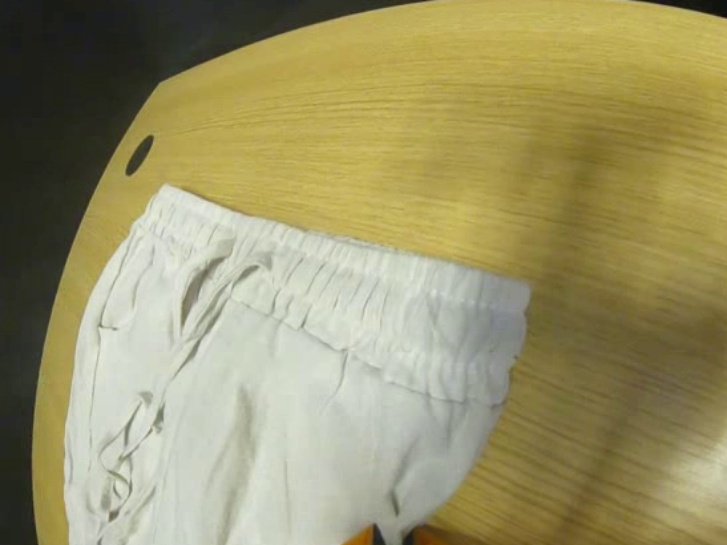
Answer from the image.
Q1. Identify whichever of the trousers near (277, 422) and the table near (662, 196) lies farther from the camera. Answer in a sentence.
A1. The trousers, it's more distant.

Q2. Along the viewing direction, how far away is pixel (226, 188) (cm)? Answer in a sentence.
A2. I'd estimate 27.3 centimetres.

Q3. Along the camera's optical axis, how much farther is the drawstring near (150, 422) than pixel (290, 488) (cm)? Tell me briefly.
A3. Roughly 7.6 centimetres.

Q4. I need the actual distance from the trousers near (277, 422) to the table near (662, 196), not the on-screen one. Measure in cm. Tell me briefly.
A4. 17.7 centimetres

